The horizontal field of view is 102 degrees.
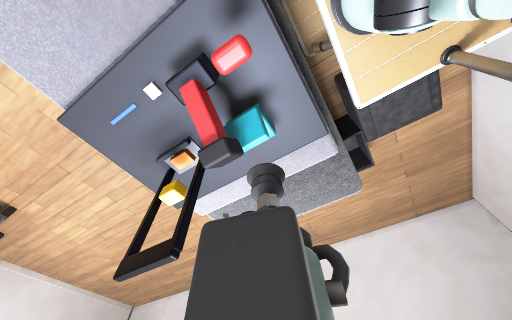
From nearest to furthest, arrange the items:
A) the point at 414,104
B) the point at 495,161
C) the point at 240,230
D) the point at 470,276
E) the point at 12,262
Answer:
1. the point at 240,230
2. the point at 414,104
3. the point at 495,161
4. the point at 470,276
5. the point at 12,262

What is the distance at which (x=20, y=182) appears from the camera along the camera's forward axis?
7.108ft

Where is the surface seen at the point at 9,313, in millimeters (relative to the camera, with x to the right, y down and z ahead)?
(-3492, 2174, 2952)

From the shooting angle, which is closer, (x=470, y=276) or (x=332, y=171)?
(x=332, y=171)

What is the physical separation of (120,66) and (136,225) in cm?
248.6

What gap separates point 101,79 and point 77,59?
4.12 inches

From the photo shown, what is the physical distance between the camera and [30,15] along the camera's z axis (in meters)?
0.64

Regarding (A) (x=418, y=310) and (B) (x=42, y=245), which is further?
(B) (x=42, y=245)

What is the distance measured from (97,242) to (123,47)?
3151mm

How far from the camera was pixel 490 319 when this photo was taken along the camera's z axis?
1770 millimetres

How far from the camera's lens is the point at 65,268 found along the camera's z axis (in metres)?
3.29

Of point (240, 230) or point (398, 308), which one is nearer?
point (240, 230)

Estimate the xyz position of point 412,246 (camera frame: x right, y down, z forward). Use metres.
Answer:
(1.812, 1.001, 2.413)

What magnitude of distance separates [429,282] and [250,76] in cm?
275.3

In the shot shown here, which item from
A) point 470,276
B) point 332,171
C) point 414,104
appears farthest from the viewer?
point 470,276

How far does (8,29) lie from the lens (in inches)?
26.05

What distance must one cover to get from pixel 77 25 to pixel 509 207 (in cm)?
320.8

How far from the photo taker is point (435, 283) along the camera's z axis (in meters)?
2.10

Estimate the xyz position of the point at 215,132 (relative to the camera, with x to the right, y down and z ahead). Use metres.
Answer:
(-0.113, -0.077, 0.581)

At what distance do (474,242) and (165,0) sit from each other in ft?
10.60

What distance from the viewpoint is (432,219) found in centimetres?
248.4

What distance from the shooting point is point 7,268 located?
311.0 centimetres

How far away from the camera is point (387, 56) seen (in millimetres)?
583
